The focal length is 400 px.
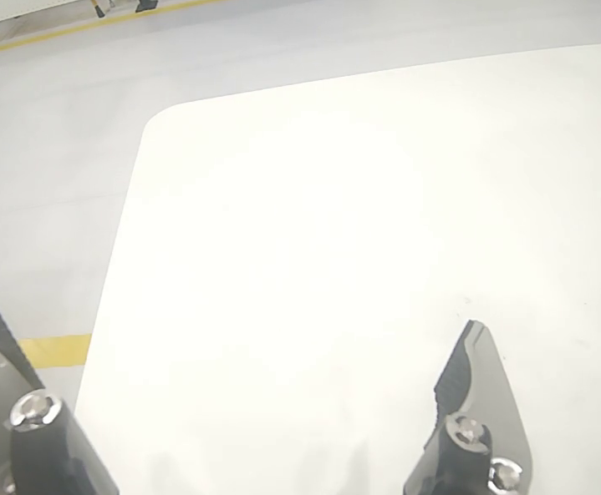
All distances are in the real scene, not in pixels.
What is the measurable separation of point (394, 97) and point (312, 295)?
0.978 ft

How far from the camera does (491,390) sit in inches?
3.85

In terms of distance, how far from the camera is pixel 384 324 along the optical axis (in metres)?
0.301

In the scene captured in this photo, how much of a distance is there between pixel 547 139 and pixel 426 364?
0.287m

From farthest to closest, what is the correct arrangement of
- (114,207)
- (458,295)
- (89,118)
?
(89,118) → (114,207) → (458,295)

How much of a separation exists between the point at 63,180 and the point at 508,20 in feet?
7.309

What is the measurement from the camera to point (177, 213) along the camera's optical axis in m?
0.403

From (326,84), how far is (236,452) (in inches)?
17.92

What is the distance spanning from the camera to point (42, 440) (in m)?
0.064

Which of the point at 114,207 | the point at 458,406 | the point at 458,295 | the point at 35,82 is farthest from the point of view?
the point at 35,82

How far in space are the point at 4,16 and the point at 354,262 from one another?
3.905m

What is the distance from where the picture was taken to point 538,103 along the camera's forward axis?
1.554 ft

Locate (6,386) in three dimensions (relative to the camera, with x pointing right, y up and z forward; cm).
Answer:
(-5.7, -2.7, 6.9)

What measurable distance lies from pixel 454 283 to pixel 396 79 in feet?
1.033

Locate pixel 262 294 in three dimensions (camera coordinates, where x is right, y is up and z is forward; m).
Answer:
(-0.032, -0.038, 0.329)

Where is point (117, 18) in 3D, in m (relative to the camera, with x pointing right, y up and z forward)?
(-1.296, 1.624, 2.899)

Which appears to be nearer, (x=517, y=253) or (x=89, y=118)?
(x=517, y=253)

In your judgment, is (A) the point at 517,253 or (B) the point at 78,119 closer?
(A) the point at 517,253

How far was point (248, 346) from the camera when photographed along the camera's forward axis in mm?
296

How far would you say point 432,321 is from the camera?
0.982 feet

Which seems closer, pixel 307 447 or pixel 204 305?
pixel 307 447

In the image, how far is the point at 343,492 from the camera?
0.225 m

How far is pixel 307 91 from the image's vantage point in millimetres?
535
